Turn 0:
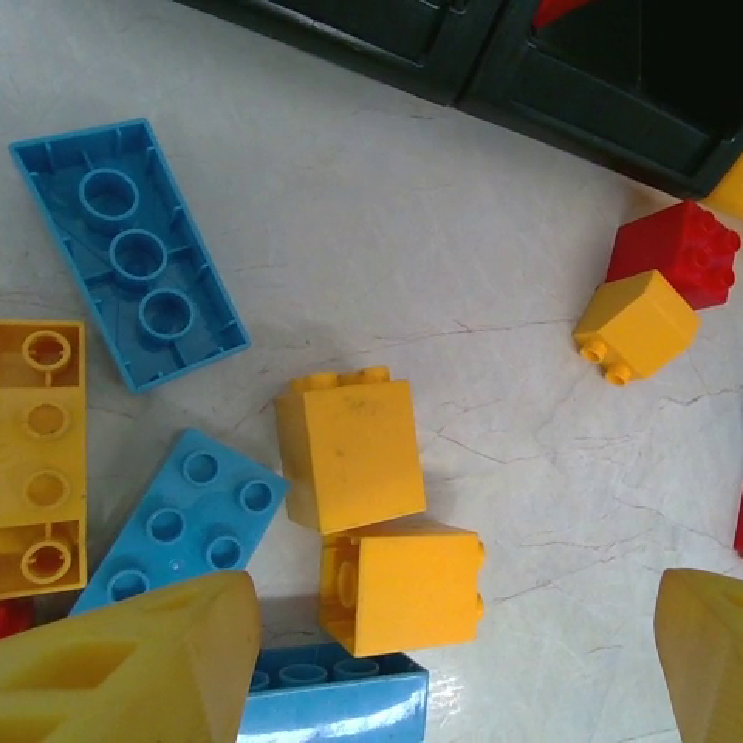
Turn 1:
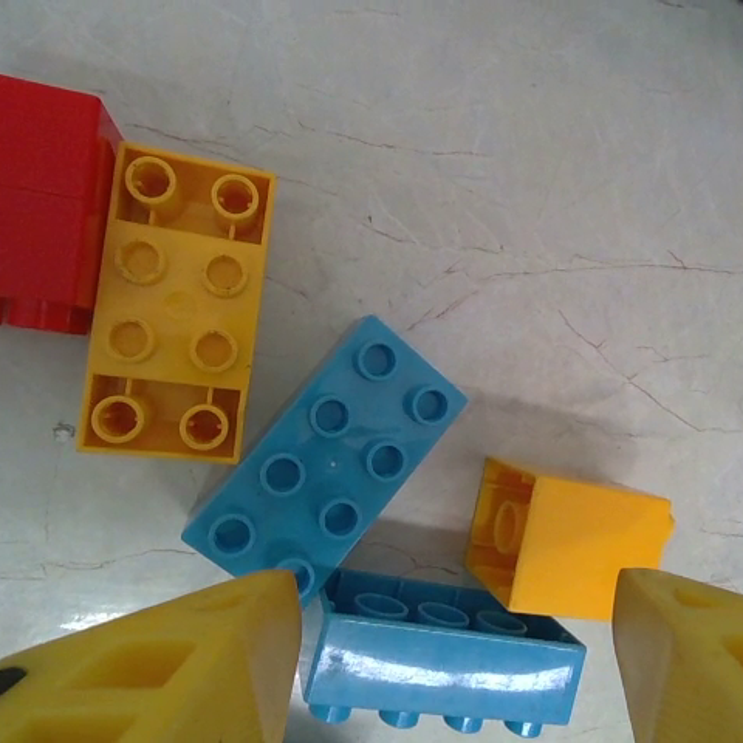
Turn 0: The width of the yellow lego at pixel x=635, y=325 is 4.2 centimeters.
